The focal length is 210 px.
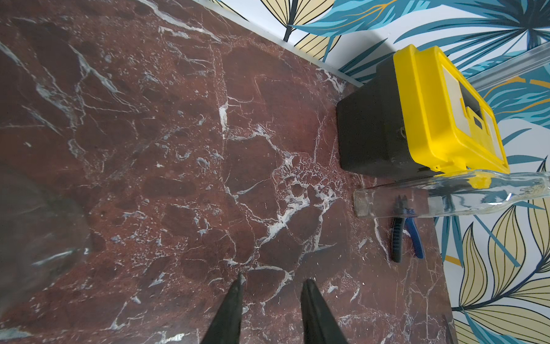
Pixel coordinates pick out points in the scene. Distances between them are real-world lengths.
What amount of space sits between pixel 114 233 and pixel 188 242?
0.226 ft

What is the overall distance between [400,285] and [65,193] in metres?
0.57

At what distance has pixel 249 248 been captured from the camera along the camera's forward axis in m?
0.27

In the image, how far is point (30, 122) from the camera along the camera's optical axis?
17.9 centimetres

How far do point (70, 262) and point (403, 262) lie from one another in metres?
0.57

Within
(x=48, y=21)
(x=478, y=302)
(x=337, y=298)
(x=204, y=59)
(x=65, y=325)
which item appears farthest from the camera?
(x=478, y=302)

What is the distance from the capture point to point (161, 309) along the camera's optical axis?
206mm

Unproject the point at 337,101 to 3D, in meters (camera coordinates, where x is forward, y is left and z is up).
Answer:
(0.453, -0.135, 0.144)

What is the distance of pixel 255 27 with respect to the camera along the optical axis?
376 mm

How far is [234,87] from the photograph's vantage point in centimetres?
30.8

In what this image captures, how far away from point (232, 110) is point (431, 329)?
0.63 metres

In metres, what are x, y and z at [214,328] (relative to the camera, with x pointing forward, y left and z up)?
(0.067, 0.020, -0.047)

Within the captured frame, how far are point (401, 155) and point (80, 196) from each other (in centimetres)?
38.6

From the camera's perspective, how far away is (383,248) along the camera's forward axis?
44.4cm

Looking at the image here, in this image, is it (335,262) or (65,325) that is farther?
(335,262)

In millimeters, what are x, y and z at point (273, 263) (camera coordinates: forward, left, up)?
(288, 2, -119)

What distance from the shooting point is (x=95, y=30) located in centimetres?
22.0

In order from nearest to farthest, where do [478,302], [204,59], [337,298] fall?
[204,59]
[337,298]
[478,302]

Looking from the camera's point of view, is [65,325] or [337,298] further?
[337,298]

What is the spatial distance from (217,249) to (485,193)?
0.35 metres

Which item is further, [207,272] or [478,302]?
[478,302]

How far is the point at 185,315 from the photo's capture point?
0.712 ft

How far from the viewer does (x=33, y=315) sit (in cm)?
15.9
